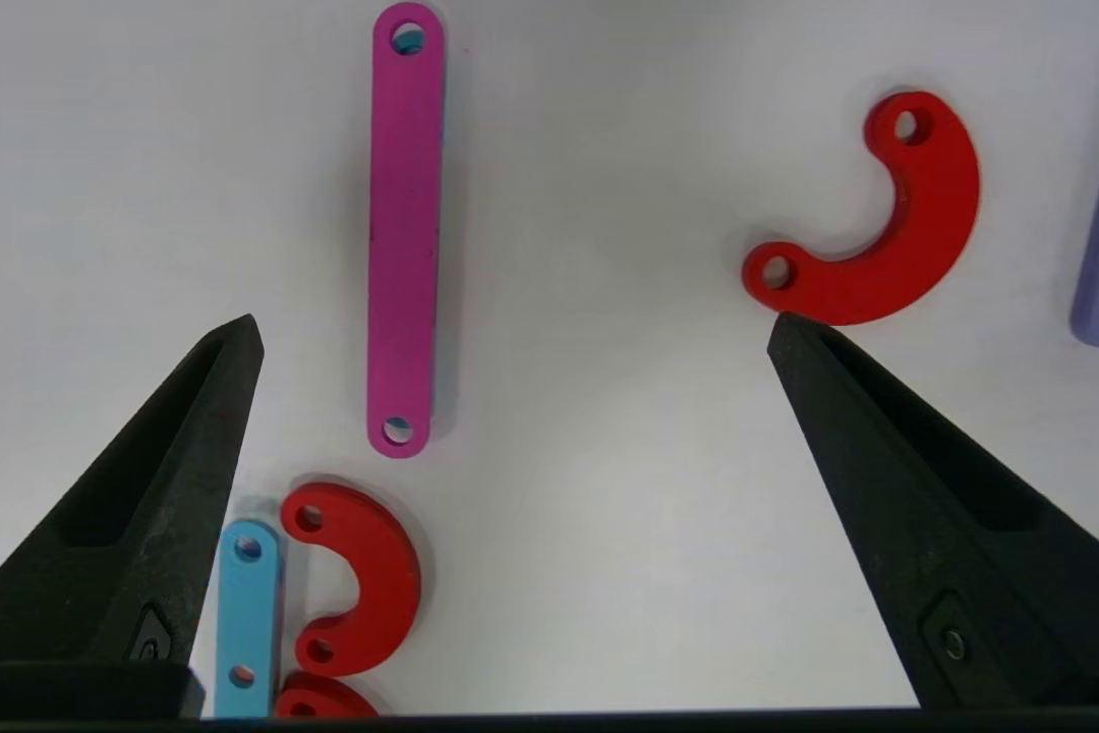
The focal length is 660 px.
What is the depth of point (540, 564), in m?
0.220
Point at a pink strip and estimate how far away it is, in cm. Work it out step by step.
Pixel: (408, 72)
Opposite edges: (370, 229), (438, 231)
Size in pixels = sqrt((438 - 370)^2 + (231 - 229)^2) = 68 px
Physical size ≈ 2.0 cm
Depth = focal length * physical size / size in pixels = 660 * 2.0 / 68 = 19.4 cm
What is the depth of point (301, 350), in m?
0.215
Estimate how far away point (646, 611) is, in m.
0.220
